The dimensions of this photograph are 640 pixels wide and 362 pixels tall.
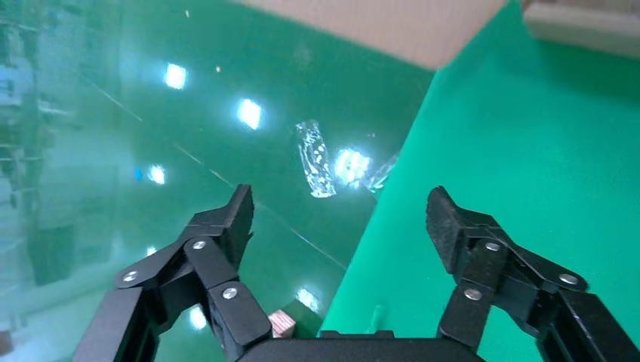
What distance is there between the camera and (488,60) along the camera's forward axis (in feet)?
0.683

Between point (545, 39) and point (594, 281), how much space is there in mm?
146

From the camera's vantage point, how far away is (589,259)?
0.197 metres

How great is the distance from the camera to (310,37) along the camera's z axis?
0.282 m

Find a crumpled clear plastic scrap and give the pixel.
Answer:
[315, 160]

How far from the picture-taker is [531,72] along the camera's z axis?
0.650 ft

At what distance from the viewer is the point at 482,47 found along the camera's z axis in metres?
0.208

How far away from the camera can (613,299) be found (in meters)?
0.194

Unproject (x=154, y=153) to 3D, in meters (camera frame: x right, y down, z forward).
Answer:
(-0.220, -0.037, 0.445)

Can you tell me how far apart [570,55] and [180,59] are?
371 millimetres

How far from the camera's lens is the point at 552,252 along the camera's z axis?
206 millimetres

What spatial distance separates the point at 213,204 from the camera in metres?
0.395

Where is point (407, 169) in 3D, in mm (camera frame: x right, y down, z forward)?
(72, -9, 249)
